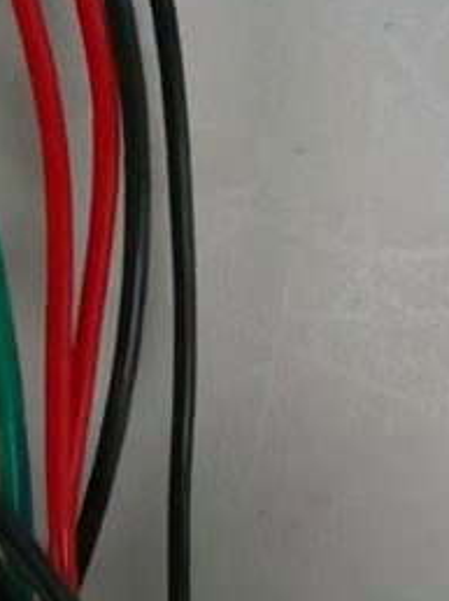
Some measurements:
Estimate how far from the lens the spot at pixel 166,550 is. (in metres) 0.108
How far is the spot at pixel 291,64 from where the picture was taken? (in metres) 0.101
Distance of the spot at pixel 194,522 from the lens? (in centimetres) 10.8
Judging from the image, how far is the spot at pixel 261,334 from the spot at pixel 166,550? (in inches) 1.1
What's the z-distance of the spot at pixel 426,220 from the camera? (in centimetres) 10.5
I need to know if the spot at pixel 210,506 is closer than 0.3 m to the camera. yes
